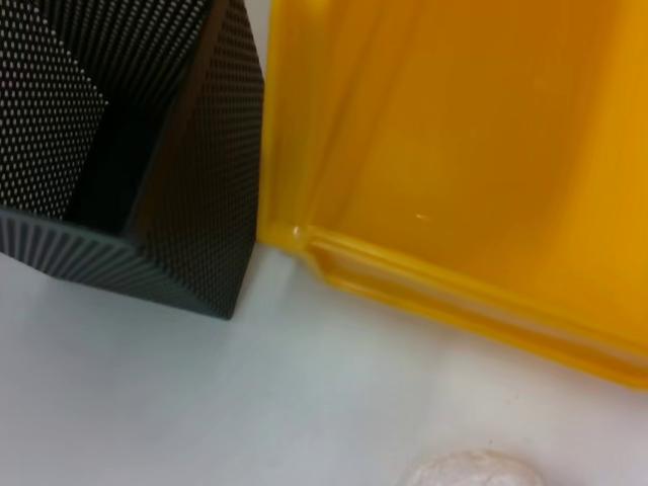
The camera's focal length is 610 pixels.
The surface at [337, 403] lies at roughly 21.6cm from the camera.
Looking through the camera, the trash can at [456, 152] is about 23.9cm away.
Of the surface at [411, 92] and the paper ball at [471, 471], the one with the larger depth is the surface at [411, 92].
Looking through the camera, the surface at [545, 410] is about 21.3cm away.
